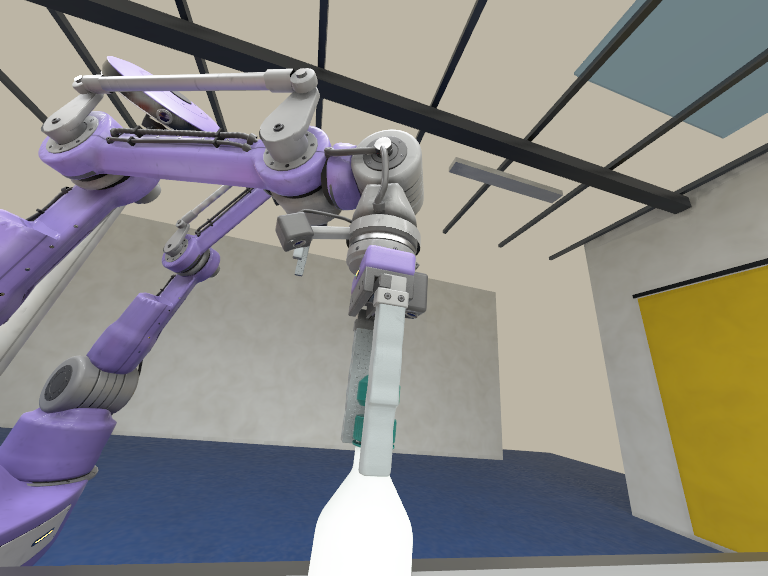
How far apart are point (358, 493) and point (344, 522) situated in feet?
0.054

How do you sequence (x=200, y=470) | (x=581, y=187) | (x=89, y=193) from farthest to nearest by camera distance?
1. (x=581, y=187)
2. (x=200, y=470)
3. (x=89, y=193)

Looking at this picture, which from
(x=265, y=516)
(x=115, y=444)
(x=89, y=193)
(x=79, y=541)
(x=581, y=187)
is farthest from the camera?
(x=115, y=444)

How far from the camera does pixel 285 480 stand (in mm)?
3154

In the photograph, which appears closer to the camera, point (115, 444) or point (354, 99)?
point (354, 99)

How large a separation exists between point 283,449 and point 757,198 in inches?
269.48

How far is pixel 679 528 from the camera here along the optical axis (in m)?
2.889

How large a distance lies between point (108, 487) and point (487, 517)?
3.609m

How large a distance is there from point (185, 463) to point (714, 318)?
6277 millimetres

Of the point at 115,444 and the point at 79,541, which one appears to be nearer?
the point at 79,541

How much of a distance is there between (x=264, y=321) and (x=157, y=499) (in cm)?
329.3

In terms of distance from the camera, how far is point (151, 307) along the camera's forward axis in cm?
62.1

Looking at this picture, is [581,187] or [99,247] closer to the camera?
[581,187]

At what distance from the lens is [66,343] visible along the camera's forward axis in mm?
4505

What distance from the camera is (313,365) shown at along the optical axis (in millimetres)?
5384

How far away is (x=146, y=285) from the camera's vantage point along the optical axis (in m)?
5.078

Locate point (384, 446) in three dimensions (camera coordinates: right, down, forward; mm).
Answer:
(0, 90, 155)

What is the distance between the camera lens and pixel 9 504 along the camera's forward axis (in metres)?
0.421

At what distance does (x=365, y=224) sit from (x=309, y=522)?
114.80 inches

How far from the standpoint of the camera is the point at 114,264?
5.052 meters

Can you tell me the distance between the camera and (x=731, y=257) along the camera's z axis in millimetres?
2896

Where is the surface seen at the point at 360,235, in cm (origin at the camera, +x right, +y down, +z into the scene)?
(-2.0, -4.5, 23.4)

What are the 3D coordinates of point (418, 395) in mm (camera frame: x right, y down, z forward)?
(727, 2264, 5730)
